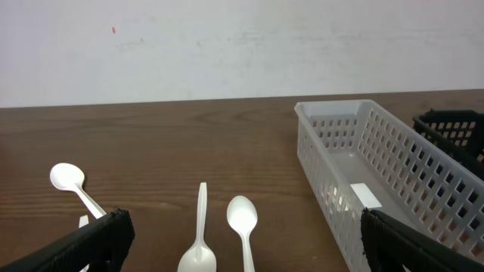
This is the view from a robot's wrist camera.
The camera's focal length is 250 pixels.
Operator: Before grasping, the arm should get the black container at [451, 128] into the image centre. Should the camera yaw left or right?
Robot: right
Operator: If the camera had to dodge the white container at [360, 148], which way should it dodge, right or left?
Robot: left
